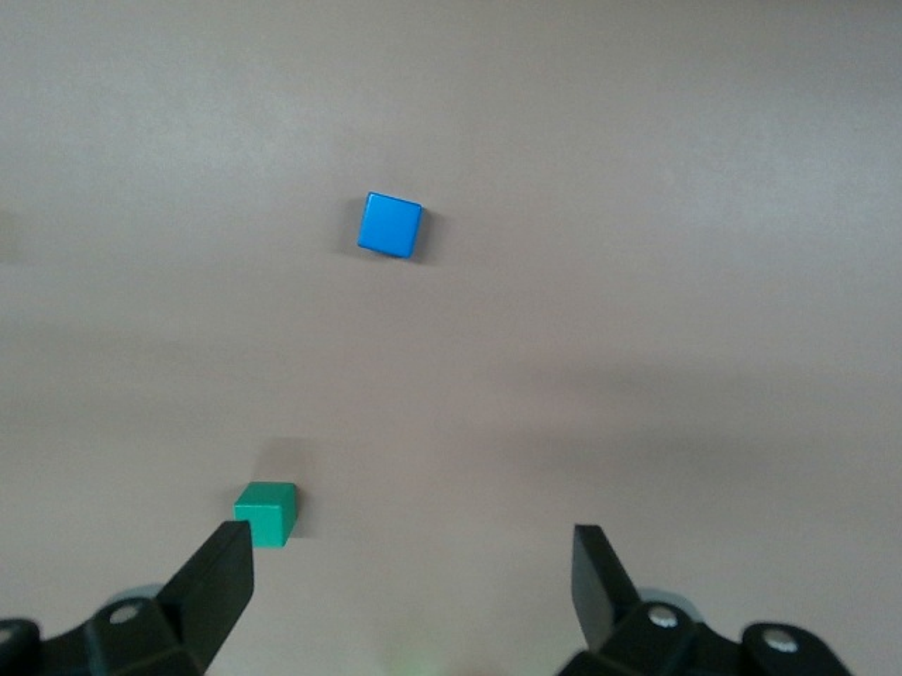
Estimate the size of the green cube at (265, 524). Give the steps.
True size ≈ 6.5 cm
Opposite edges: (265, 483), (265, 547)
Size in pixels = 547 - 483 = 64 px
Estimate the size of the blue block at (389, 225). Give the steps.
True size ≈ 5.1 cm
Opposite edges: (362, 218), (416, 232)
Size in pixels = sqrt((416 - 362)^2 + (232 - 218)^2) = 56 px
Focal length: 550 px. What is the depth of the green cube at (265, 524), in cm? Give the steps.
Depth = focal length * true size / size in pixels = 550 * 6.5 / 64 = 55.9 cm
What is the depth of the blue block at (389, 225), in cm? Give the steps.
Depth = focal length * true size / size in pixels = 550 * 5.1 / 56 = 50.1 cm
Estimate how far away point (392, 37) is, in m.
0.504
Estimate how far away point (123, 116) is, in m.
0.512
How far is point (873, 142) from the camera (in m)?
0.536
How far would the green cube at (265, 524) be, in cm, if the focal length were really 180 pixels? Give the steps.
Depth = focal length * true size / size in pixels = 180 * 6.5 / 64 = 18.3 cm
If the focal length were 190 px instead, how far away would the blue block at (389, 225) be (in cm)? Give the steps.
Depth = focal length * true size / size in pixels = 190 * 5.1 / 56 = 17.3 cm
